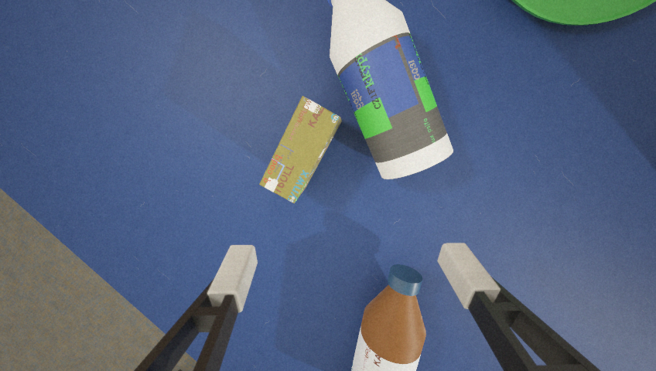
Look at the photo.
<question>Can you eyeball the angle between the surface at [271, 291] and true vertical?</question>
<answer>90°</answer>
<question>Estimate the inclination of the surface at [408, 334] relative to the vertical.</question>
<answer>60°</answer>
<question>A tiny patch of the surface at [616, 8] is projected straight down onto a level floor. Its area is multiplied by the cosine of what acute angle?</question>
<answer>22°</answer>
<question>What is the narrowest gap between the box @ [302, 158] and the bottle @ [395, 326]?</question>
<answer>11 cm</answer>
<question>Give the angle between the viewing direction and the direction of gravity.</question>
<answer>13°</answer>
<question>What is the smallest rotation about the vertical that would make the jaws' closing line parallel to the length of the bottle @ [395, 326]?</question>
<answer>81°</answer>
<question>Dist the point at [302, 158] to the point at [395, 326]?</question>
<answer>17 cm</answer>
